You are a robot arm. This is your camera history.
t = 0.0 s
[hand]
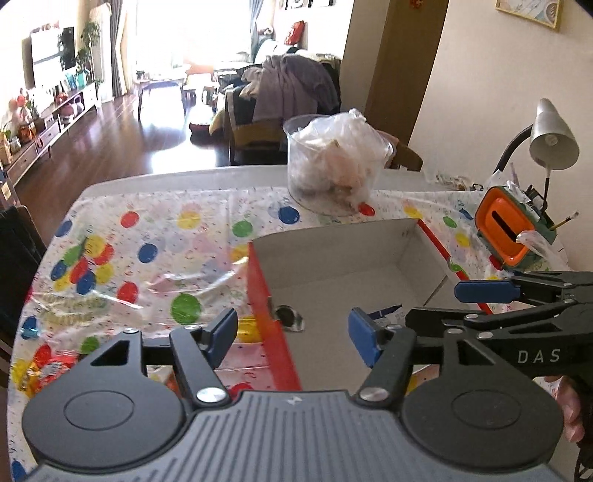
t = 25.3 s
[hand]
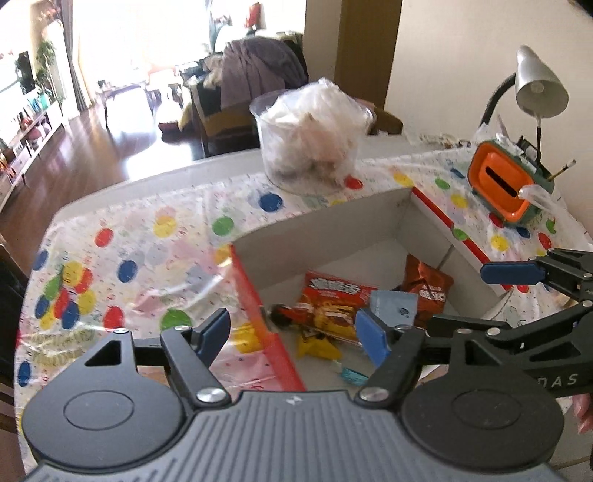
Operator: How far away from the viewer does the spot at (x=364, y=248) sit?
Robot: 0.4 m.
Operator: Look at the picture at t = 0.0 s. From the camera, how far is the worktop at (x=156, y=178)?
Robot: 0.6 m from the camera.
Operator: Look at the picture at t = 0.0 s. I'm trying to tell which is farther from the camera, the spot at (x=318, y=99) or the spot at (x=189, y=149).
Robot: I think the spot at (x=189, y=149).
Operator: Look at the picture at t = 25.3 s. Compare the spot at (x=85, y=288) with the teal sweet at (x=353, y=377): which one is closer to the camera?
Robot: The teal sweet at (x=353, y=377), it seems.
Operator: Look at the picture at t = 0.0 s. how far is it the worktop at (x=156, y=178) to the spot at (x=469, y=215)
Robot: They're about 0.8 m apart.
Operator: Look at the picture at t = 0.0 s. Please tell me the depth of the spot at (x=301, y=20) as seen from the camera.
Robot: Roughly 2.4 m.
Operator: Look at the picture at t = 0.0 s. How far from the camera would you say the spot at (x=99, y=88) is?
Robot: Approximately 3.0 m.
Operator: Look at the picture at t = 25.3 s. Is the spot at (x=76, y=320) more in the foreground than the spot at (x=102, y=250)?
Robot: yes
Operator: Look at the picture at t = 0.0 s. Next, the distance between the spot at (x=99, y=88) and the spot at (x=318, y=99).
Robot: Around 3.8 m.
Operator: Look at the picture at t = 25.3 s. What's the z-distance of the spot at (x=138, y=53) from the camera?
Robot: Approximately 3.0 m.
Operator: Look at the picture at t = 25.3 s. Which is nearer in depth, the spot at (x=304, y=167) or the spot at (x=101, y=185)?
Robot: The spot at (x=304, y=167), I think.
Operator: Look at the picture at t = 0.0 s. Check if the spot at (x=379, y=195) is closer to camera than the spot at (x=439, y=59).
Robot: yes
